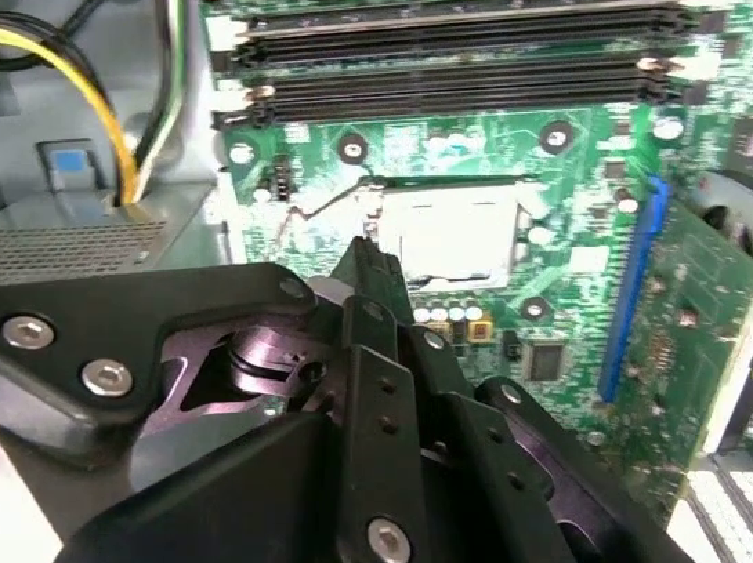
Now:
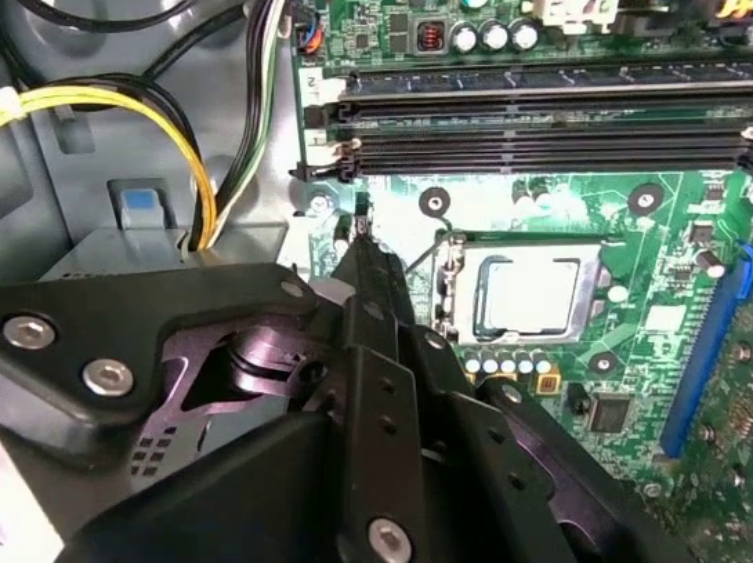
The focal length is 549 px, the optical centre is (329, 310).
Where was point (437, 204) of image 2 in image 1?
[355, 151]
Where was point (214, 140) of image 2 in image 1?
[130, 96]
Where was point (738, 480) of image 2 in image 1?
[659, 411]
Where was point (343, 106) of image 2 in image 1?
[248, 50]
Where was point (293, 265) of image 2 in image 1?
[223, 223]
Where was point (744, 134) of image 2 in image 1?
[640, 65]
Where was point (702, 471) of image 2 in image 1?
[632, 410]
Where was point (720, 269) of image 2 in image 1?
[632, 204]
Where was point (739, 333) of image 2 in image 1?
[654, 266]
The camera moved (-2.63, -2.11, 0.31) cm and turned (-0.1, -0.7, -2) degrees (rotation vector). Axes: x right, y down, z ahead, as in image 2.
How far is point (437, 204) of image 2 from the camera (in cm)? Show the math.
Same point in image 1: (355, 151)
Lens distortion: small
Corrected for the turn = (355, 151) rotated by (0.1, 0.7, 2) degrees = (367, 151)
Shift in x = 367 - 437 = -70 px
Pixels from centre = 367 - 329 = 38 px
Depth = (focal length × move right - pixels from centre × move ahead) / shift = (549 × (-2.63) - 38 × 0.31) / (-70) = (-1443.87 - 11.78) / (-70) = -1455.65 / (-70) = 20.8 cm
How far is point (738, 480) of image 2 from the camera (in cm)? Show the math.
Same point in image 1: (659, 411)
Lens distortion: small
Corrected for the turn = (659, 411) rotated by (0.1, 0.7, 2) degrees = (664, 422)
Shift in x = 664 - 738 = -74 px
Pixels from centre = 664 - 329 = 335 px
Depth = (focal length × move right - pixels from centre × move ahead) / shift = (549 × (-2.63) - 335 × 0.31) / (-74) = (-1443.87 - 103.85) / (-74) = -1547.72 / (-74) = 20.9 cm
